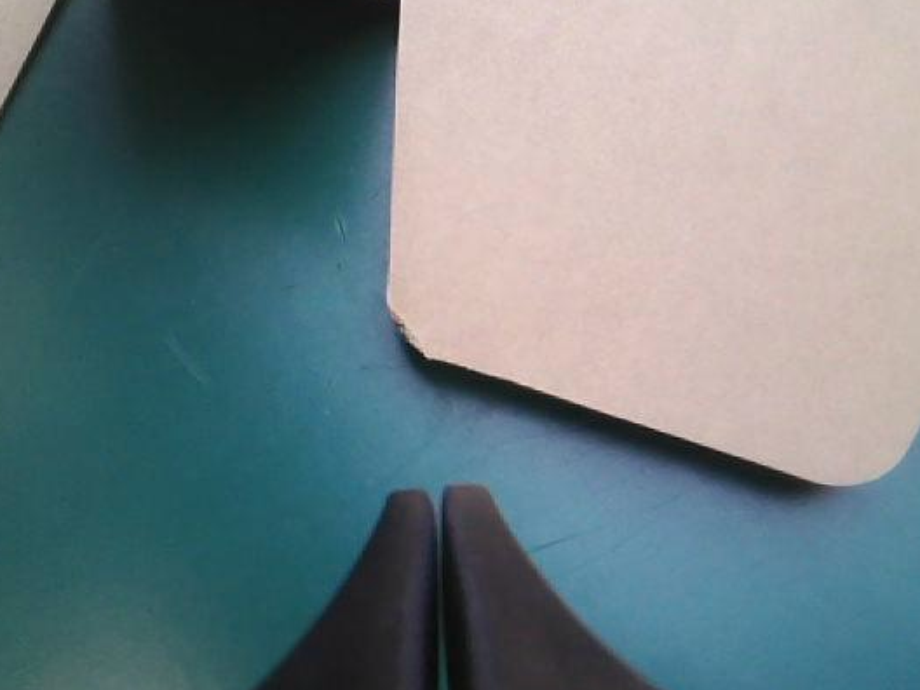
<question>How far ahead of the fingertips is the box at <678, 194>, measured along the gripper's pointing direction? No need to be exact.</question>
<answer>~12 centimeters</answer>
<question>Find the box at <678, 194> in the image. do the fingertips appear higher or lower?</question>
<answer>Lower</answer>
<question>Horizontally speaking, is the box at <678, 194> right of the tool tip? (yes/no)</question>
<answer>Yes</answer>
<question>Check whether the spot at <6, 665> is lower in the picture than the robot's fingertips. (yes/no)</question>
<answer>Yes</answer>
